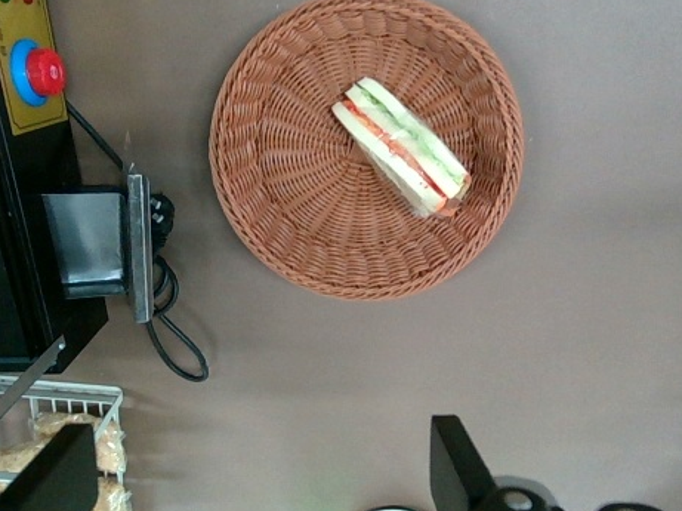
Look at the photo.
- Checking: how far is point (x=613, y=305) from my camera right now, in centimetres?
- 63.8 cm
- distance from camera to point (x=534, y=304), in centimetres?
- 64.1 cm
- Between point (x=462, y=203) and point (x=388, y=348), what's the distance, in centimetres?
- 19.8 cm
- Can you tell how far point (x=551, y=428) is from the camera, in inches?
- 27.6 in
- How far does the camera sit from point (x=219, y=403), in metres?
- 0.708 m
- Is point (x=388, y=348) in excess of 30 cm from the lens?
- yes
